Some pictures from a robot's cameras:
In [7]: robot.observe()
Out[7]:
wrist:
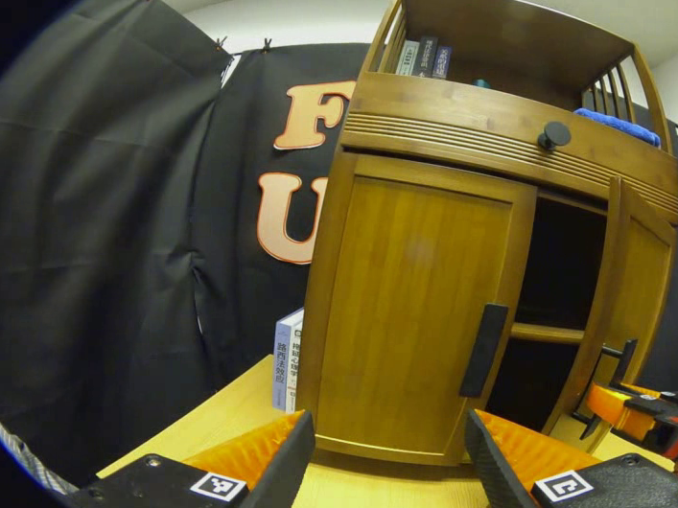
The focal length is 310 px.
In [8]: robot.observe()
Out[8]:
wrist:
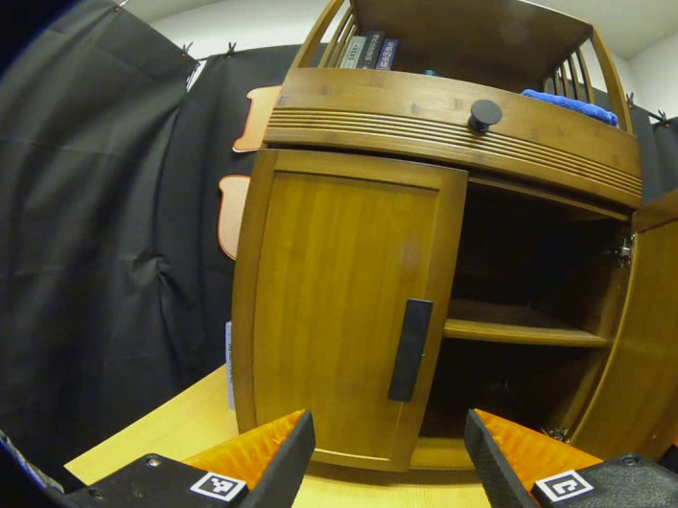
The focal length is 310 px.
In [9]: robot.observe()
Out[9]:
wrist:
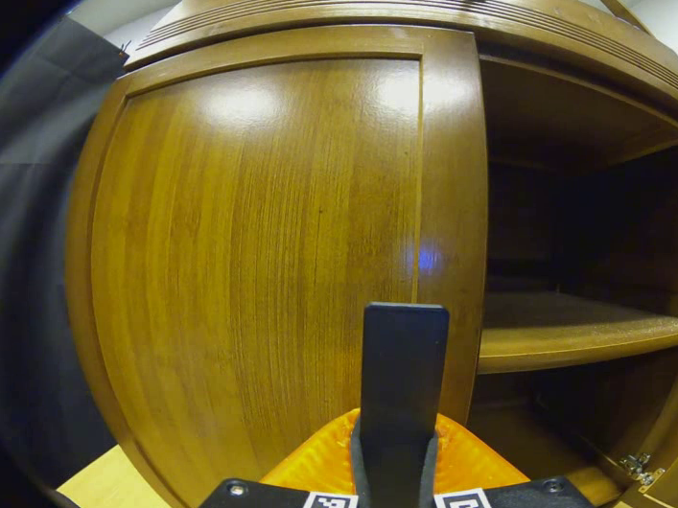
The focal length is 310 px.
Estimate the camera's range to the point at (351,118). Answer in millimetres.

154 millimetres

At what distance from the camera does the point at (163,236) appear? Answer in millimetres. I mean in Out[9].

169 millimetres

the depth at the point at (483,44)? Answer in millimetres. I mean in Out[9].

152 millimetres

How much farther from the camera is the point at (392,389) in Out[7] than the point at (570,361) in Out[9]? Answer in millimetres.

114 millimetres

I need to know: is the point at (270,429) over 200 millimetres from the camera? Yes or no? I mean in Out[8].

no

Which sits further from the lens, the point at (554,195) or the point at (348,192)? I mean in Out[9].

the point at (554,195)

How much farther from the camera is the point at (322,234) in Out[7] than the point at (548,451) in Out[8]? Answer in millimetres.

190 millimetres

